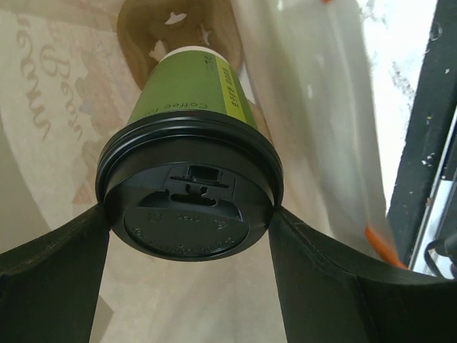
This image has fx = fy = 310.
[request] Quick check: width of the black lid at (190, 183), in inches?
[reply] 3.1 inches
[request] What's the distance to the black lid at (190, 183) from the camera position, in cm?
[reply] 11.7 centimetres
